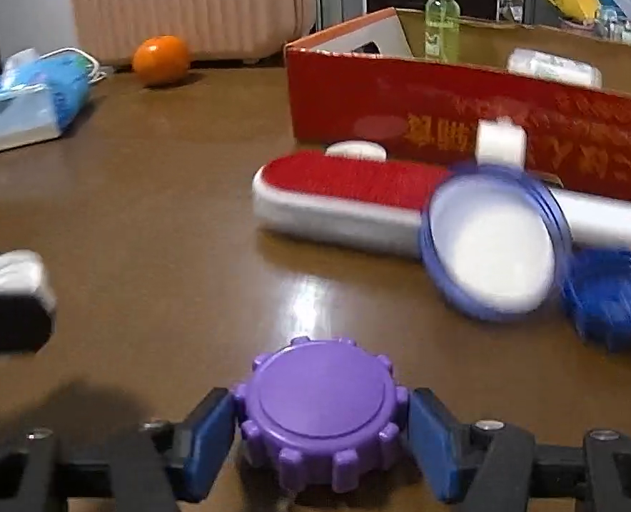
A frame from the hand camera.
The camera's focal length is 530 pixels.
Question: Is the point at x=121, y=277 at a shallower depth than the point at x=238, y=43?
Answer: Yep

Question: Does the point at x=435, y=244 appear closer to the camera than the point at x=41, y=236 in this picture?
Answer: Yep

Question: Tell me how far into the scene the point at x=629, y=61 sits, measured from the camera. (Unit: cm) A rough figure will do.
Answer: 42

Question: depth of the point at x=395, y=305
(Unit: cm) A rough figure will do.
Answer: 23

